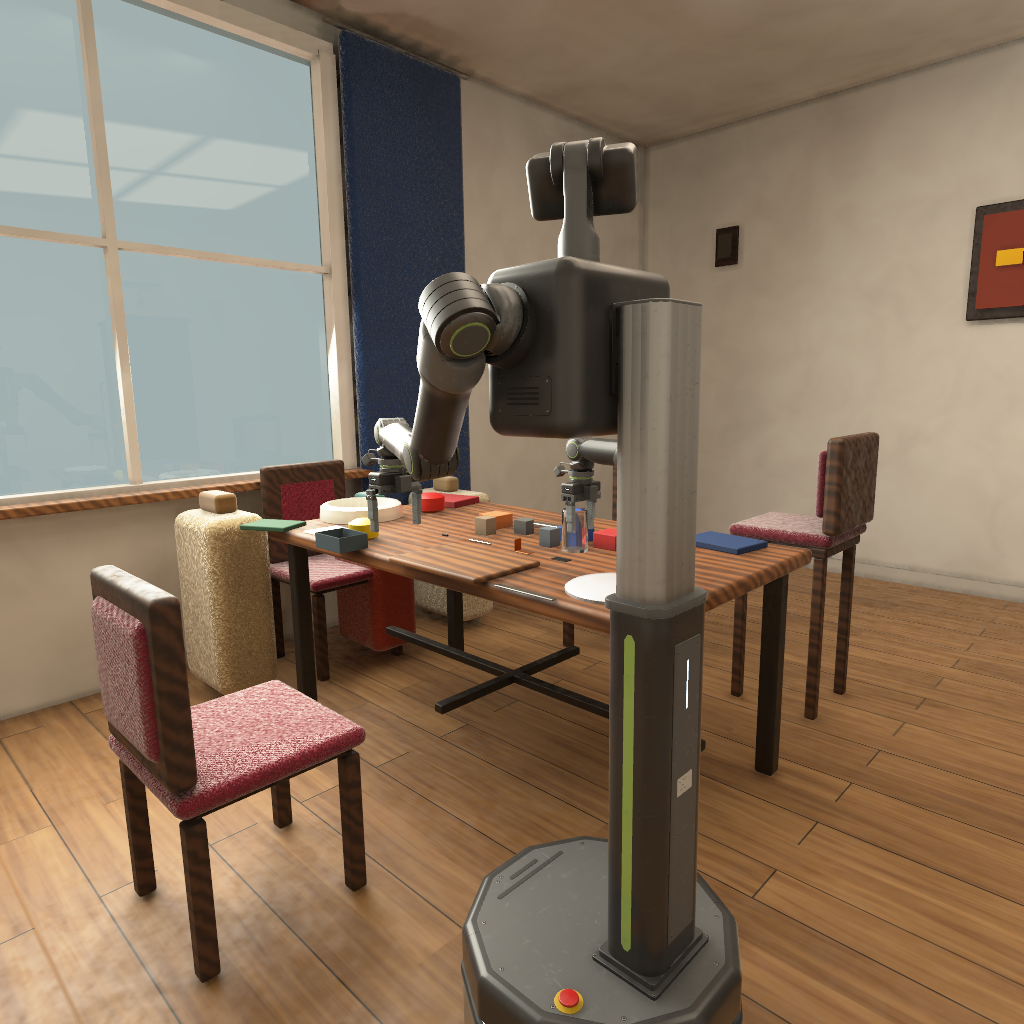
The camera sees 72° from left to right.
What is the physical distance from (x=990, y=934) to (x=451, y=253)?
3.624 meters

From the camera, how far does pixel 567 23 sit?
11.471 feet

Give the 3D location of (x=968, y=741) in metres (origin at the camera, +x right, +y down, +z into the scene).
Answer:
(1.617, 0.813, 2.478)

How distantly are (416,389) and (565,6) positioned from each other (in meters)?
1.971

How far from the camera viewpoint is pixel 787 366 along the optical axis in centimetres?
479.6

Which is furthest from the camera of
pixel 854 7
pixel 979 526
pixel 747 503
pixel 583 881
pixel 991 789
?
pixel 747 503

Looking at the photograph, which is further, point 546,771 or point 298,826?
point 546,771

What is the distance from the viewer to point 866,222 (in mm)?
4339

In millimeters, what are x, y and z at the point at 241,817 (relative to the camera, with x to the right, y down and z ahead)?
(-811, 916, 2096)

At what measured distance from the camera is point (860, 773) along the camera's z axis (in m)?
2.284

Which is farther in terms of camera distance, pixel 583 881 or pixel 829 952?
pixel 829 952

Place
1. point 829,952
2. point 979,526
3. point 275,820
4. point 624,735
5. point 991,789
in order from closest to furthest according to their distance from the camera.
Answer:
point 624,735 < point 829,952 < point 275,820 < point 991,789 < point 979,526

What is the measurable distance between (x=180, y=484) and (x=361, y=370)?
104.3cm

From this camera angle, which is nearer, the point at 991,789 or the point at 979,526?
the point at 991,789

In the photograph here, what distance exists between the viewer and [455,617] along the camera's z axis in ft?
10.809

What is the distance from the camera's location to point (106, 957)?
62.27 inches

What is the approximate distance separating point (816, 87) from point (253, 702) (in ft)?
15.431

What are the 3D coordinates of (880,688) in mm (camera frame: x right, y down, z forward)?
(1538, 737, 2920)

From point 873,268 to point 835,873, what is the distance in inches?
149.29

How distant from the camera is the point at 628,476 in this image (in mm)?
1073

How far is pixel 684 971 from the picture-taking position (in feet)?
3.947

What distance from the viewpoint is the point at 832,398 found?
4.619 m

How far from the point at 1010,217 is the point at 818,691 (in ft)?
9.729
